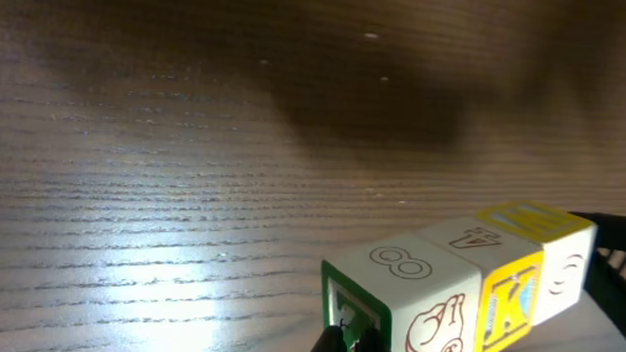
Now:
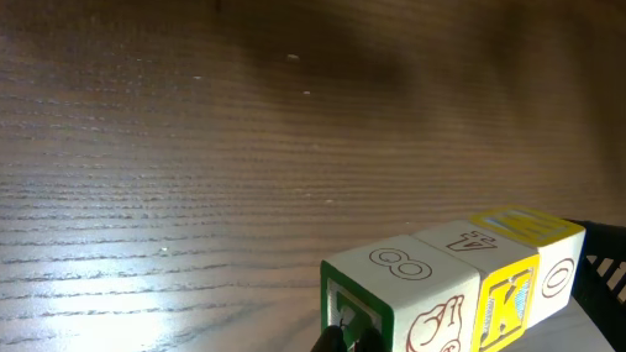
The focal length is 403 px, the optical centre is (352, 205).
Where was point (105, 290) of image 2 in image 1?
[161, 297]
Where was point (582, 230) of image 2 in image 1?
moved
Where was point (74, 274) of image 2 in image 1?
[129, 280]
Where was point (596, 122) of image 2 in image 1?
out of view
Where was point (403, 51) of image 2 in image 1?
[495, 28]
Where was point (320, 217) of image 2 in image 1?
[391, 220]
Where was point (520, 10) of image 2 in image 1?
out of view
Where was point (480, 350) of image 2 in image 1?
on the gripper
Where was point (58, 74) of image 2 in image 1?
[112, 59]
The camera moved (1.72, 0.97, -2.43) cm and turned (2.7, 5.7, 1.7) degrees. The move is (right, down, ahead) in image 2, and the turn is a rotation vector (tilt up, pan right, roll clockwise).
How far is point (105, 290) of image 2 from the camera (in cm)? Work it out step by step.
Same point in image 1: (161, 297)
Lens distortion: small
With the camera's turn undone = (161, 297) rotated by (-2.7, -5.7, -1.7) degrees = (110, 330)
Shift in y = 330 - 290 = 40 px
Pixels from centre = 330 - 205 = 125 px
Depth = (focal length × move down - pixels from centre × move ahead) / shift = (403 × 0.97 - 125 × (-2.43)) / 40 = (390.91 - (-303.75)) / 40 = 694.66 / 40 = 17.4 cm
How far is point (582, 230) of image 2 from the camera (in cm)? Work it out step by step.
Same point in image 1: it moved, so can't triangulate
Depth by eye ≈ 13.5 cm
